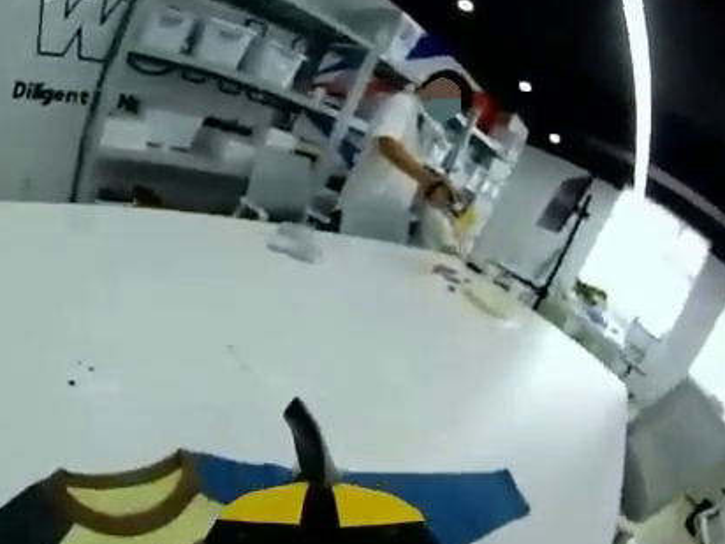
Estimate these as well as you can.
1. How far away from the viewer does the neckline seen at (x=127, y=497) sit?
around 0.7 ft
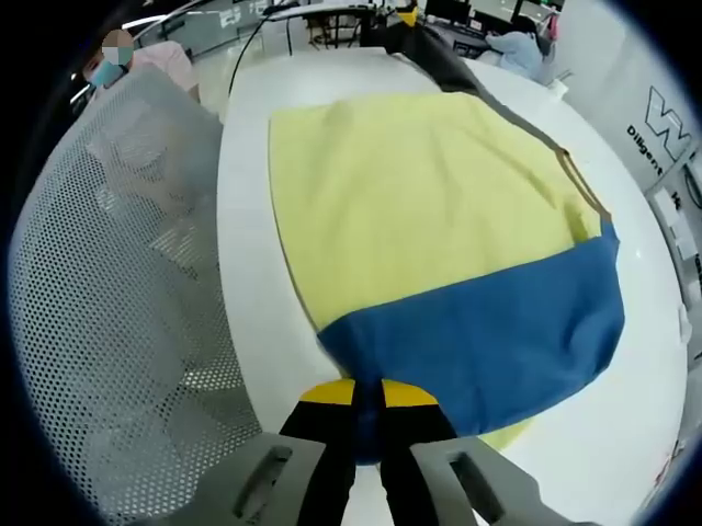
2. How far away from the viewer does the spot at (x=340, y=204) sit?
around 0.5 ft
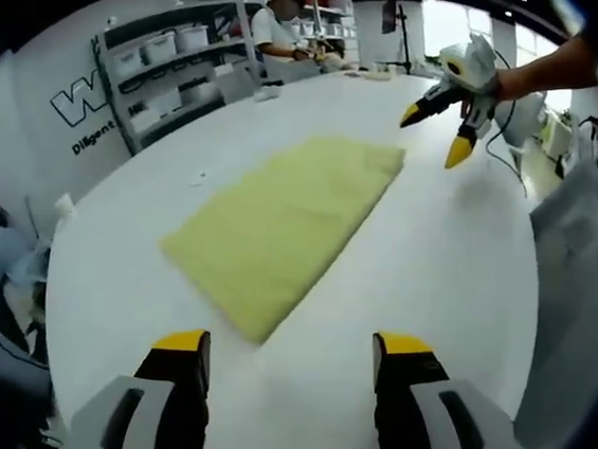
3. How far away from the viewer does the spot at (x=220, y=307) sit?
around 0.7 ft
